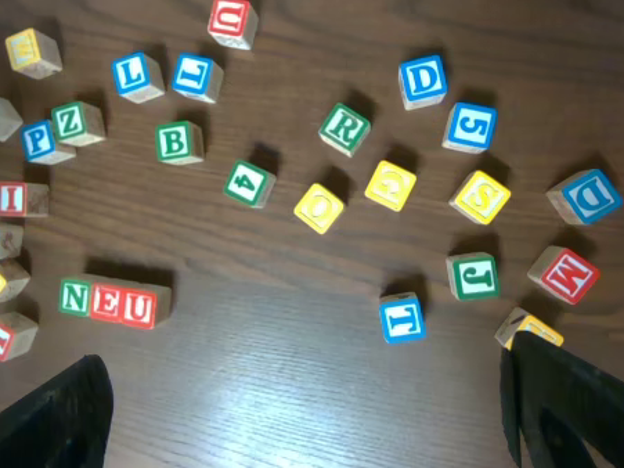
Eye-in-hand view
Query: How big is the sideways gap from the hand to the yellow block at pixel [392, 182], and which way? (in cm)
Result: 7.2 centimeters to the right
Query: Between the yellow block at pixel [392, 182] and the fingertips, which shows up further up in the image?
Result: the yellow block at pixel [392, 182]
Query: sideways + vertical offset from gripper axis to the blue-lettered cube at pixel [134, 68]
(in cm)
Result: 13.7 centimeters to the left, 2.8 centimeters up
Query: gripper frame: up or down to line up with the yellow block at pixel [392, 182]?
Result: down
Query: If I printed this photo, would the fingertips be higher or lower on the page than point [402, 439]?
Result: higher
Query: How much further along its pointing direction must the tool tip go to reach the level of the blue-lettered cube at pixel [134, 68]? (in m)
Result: ~0.321 meters
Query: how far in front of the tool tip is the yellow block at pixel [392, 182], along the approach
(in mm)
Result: ~249 millimeters
